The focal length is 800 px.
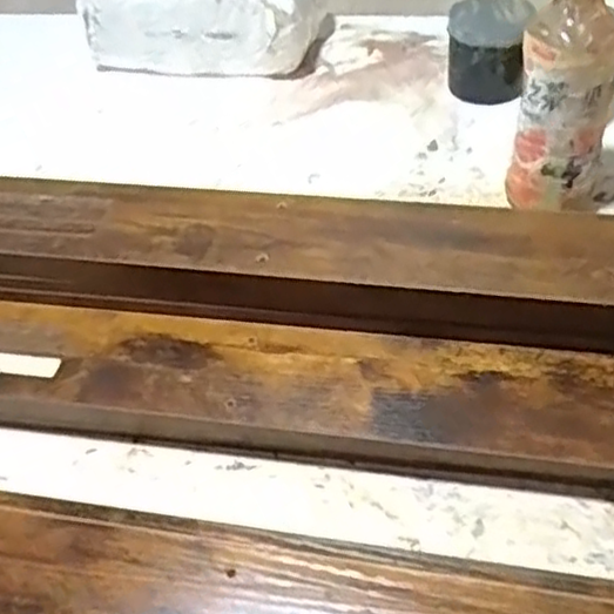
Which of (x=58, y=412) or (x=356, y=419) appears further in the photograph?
(x=58, y=412)

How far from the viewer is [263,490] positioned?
52.2 cm

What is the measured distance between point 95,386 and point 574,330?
32.2 cm

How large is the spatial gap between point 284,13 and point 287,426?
0.467m

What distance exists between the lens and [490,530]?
0.485 meters

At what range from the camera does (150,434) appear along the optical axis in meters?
0.549

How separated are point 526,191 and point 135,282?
0.321 m

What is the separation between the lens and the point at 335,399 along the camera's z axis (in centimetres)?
51.3

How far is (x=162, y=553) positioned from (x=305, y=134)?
509mm

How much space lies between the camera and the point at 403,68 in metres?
0.865

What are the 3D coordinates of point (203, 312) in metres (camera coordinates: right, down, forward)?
(-0.074, 0.004, 0.575)

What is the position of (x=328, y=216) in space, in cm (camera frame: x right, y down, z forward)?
(1.5, -6.4, 56.5)

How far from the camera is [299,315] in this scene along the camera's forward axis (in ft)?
1.827

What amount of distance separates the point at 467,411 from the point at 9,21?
2.955ft

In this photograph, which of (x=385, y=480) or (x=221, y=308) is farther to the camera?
(x=221, y=308)

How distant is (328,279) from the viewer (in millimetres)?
528

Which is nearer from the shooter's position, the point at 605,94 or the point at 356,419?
the point at 356,419

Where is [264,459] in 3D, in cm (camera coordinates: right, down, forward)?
(-2.8, 10.1, 53.2)

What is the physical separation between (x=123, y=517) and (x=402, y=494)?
17.4cm

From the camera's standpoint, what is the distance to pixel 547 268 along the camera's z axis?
0.509 m

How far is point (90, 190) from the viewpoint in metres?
0.619
